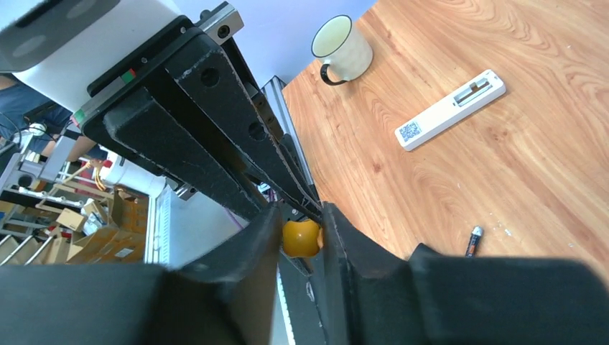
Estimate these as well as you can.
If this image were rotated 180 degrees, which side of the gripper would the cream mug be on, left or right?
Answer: Left.
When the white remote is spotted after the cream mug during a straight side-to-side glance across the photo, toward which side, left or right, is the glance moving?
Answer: Right.
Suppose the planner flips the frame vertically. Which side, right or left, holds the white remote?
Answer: Right.
